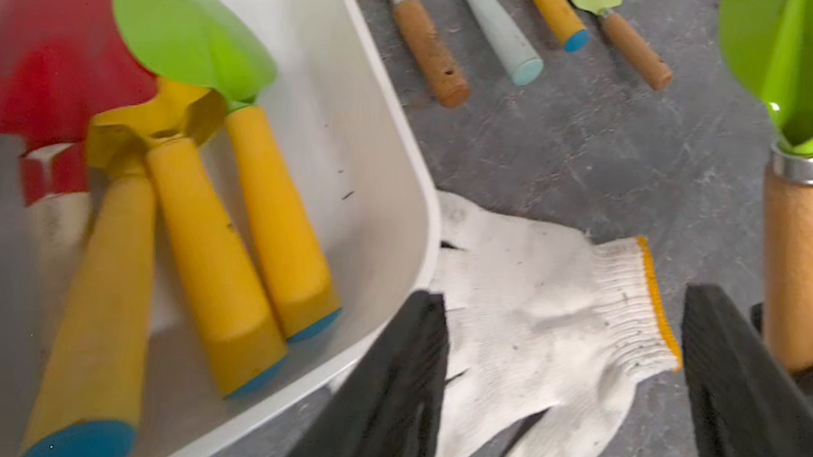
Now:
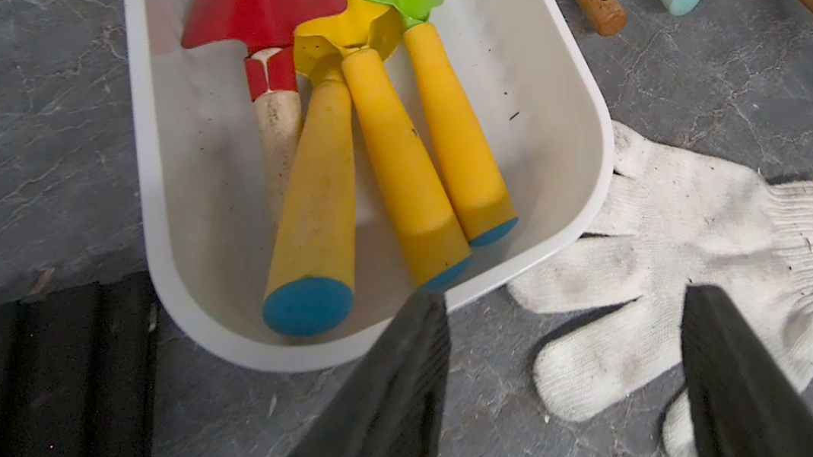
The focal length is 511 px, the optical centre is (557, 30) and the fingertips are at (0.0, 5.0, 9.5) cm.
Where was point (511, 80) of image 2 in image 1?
[346, 157]
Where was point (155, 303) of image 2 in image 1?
out of view
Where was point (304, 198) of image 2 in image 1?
[84, 325]
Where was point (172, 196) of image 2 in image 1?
out of view
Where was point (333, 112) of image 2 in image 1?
[131, 213]
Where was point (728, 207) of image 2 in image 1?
[557, 271]
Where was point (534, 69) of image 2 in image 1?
[367, 148]
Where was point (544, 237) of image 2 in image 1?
[368, 329]
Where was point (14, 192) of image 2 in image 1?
out of view
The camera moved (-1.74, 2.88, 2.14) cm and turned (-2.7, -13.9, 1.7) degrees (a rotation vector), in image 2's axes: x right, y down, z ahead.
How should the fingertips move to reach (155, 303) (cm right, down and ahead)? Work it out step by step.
Same point in image 1: out of view, so can't triangulate
Depth by eye ~ 18.2 cm
Right of the camera ~ -14.4 cm
Down from the camera ~ 9.2 cm
From the fingertips = (right, down, depth) - fingertips = (-14.4, 9.2, 18.2) - (0.0, 5.0, 9.5) = (-14.4, 4.2, 8.7) cm
Between the fingers? no
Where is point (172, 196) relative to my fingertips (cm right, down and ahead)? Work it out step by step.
Same point in image 1: out of view, so can't triangulate
Depth by eye ~ 16.0 cm
Right of the camera ~ -12.1 cm
Down from the camera ~ 4.9 cm
From the fingertips = (right, down, depth) - fingertips = (-12.1, 4.9, 16.0) - (0.0, 5.0, 9.5) = (-12.1, -0.1, 6.5) cm
Between the fingers? no
